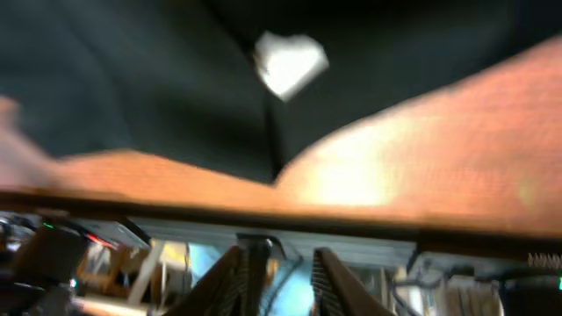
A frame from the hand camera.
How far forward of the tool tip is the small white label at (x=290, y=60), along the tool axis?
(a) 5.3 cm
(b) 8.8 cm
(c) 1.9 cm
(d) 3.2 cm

(b) 8.8 cm

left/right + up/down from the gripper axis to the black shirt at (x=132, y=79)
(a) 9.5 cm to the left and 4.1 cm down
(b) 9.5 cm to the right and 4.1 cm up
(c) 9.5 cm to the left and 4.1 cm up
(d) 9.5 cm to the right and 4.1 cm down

(c) 9.5 cm to the left and 4.1 cm up

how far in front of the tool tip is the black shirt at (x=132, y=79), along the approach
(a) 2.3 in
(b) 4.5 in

(b) 4.5 in

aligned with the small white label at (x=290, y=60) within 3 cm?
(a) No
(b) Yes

(a) No

